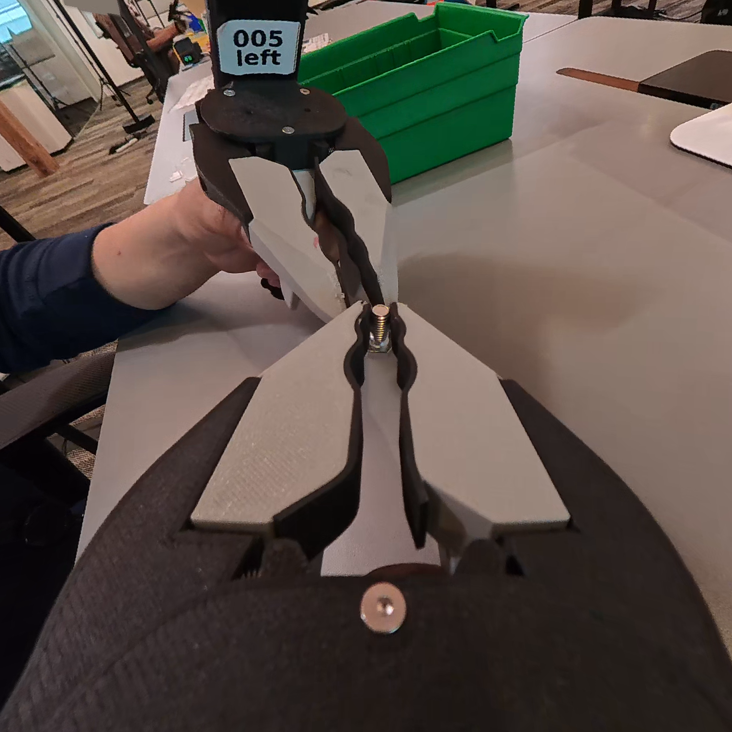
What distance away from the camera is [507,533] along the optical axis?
6.4 cm

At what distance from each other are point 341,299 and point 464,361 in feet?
0.215

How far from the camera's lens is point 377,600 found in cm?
5.4

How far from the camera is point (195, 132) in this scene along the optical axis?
0.594ft

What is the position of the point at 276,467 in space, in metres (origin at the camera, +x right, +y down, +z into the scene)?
(-0.017, 0.019, 0.075)

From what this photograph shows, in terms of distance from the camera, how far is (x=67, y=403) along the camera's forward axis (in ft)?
1.418

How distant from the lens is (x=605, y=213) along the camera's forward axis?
0.281 meters

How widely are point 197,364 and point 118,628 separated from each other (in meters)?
0.276

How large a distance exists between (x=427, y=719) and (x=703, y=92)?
53.7cm

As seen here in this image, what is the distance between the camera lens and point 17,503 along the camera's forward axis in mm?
313

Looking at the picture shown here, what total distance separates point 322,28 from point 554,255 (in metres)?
1.337

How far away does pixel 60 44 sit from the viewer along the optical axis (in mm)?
4855

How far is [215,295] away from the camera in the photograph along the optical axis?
36.6 centimetres

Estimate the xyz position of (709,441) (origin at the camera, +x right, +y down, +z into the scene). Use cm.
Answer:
(15.7, 3.3, 17.1)

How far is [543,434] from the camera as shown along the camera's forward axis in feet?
0.261

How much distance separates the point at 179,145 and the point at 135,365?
0.615 metres

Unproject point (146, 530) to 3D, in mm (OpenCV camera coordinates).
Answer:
(-35, 26, 66)

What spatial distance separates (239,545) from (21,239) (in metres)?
3.345
